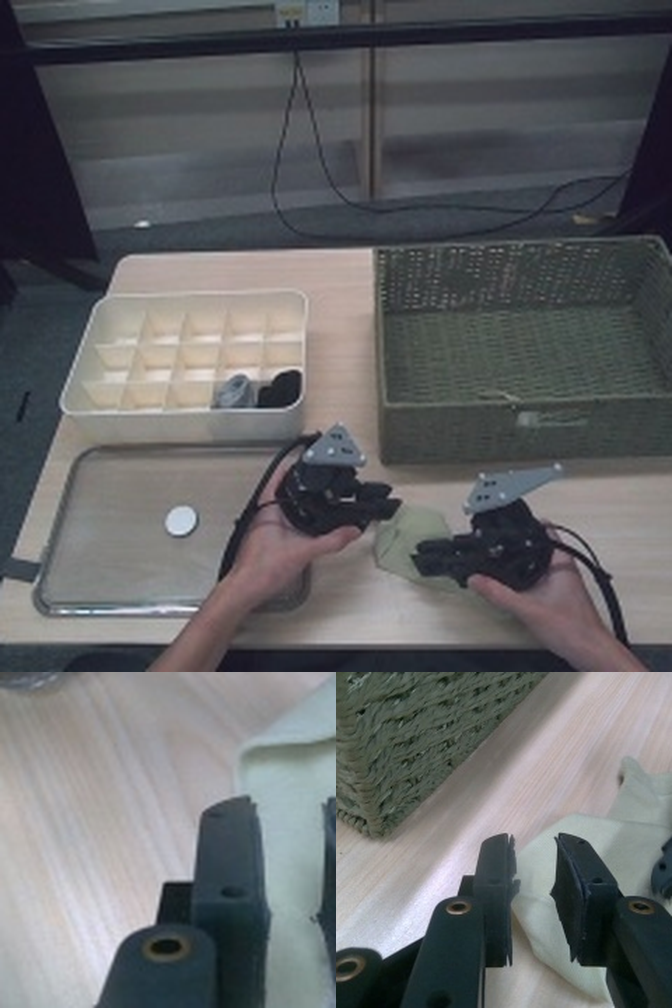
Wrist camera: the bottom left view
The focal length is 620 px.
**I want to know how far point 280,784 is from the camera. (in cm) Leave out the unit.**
13.5

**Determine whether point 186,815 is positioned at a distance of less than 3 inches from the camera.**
No.

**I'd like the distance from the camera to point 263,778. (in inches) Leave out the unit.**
5.5

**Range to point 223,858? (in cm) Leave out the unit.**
8.4

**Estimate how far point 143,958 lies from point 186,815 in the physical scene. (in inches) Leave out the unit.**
3.5

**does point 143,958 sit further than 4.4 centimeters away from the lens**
Yes.

